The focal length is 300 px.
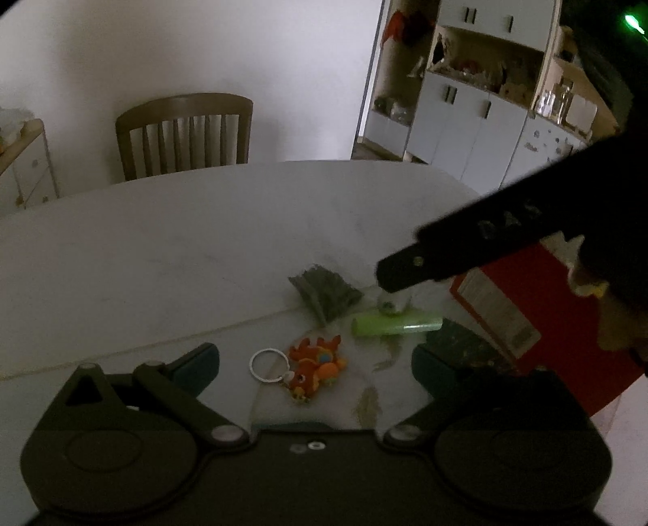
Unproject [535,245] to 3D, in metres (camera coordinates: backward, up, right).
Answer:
(-0.195, 0.020, 0.173)

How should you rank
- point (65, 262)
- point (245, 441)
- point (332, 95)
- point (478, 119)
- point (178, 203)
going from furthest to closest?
point (478, 119), point (332, 95), point (178, 203), point (65, 262), point (245, 441)

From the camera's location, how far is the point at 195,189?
363 millimetres

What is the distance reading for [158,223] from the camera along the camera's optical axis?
30.1cm

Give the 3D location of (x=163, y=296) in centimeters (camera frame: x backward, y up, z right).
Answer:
(-23.1, -2.3, -13.2)

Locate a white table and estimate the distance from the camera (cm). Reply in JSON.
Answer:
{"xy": [203, 243], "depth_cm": 28.9}

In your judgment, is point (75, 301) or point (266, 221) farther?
point (266, 221)

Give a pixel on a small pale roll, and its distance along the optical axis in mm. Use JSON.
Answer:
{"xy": [391, 304], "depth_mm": 233}

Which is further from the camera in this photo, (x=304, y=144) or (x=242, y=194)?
(x=304, y=144)

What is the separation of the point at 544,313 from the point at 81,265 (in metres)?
0.434

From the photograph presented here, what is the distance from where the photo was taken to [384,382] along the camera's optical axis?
204 mm

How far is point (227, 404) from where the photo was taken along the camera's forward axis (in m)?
0.175

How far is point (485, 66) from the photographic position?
5.557 ft

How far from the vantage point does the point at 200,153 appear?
2.885 feet

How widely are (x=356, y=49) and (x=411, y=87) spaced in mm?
1644

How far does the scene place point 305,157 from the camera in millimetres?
1205

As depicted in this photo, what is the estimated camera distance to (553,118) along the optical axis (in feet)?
4.314

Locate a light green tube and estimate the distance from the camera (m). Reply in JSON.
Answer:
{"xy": [395, 325], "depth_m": 0.228}

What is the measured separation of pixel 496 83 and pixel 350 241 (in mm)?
2330

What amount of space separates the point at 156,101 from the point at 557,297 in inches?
38.99
